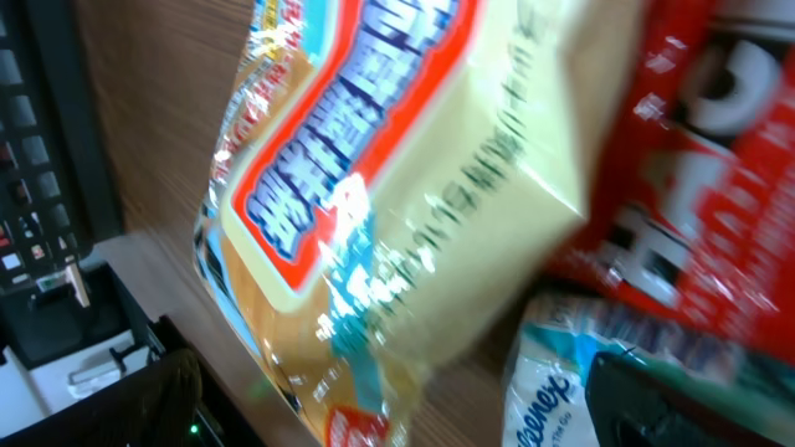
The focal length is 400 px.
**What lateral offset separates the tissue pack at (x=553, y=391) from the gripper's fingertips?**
right by 4.1 cm

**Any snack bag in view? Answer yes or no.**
yes

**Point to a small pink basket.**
not visible

